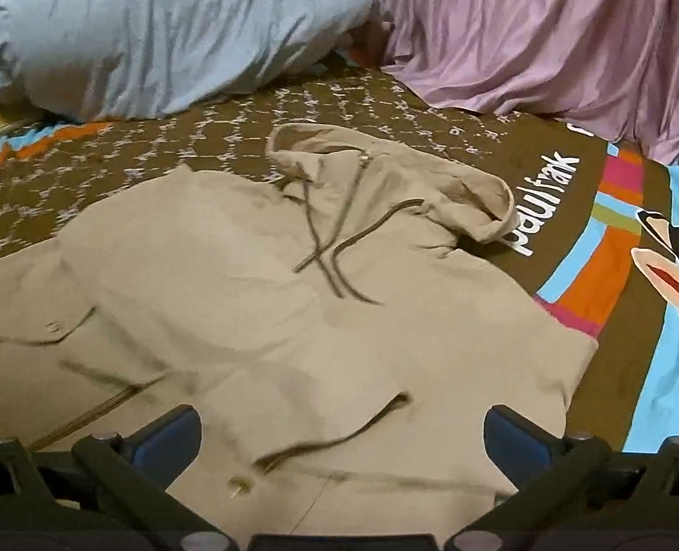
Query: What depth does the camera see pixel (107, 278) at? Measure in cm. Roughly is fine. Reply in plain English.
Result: Pixel (107, 278) sits about 41 cm away.
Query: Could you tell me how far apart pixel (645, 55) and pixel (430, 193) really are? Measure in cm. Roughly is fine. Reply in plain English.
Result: Somewhere around 90 cm.
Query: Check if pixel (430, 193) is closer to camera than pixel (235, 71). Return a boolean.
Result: true
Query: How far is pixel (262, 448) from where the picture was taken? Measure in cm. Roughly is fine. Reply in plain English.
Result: It's about 27 cm away.
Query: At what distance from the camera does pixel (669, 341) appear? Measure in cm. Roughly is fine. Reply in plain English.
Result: Its depth is about 42 cm.
